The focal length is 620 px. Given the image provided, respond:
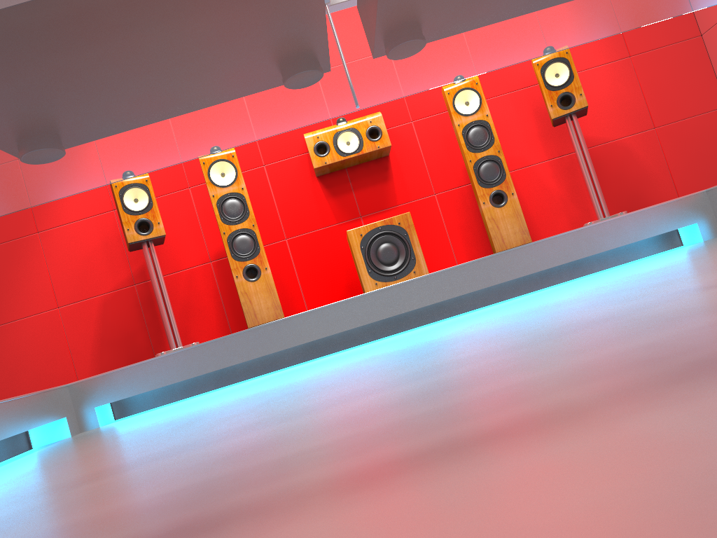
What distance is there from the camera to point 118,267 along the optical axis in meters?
3.94

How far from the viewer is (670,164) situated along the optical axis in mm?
4025

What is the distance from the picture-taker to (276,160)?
4002 millimetres

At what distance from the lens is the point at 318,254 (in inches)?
156

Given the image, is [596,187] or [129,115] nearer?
[129,115]

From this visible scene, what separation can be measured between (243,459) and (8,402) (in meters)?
2.04

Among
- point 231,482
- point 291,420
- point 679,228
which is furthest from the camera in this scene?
point 679,228

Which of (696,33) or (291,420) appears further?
(696,33)

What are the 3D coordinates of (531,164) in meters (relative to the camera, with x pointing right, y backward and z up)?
(1.12, -4.02, 0.68)

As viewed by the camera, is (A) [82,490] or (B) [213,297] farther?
(B) [213,297]

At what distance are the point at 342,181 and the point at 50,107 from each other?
3.36 meters

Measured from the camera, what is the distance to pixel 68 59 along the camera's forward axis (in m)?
0.58

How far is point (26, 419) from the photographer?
2666 millimetres

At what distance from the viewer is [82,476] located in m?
1.38

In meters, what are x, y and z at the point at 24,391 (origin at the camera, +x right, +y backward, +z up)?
(-2.09, -3.88, -0.76)

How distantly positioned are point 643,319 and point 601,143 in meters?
3.18

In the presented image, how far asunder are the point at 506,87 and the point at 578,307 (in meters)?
2.66

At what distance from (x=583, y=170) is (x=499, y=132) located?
2.32ft

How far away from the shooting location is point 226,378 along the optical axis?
331 cm

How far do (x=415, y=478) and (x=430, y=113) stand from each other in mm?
3669

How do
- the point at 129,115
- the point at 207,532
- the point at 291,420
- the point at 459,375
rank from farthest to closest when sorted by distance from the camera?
the point at 291,420 > the point at 459,375 > the point at 129,115 > the point at 207,532

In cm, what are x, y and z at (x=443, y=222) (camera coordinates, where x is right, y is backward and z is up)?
(55, -398, 30)

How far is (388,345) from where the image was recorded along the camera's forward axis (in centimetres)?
259
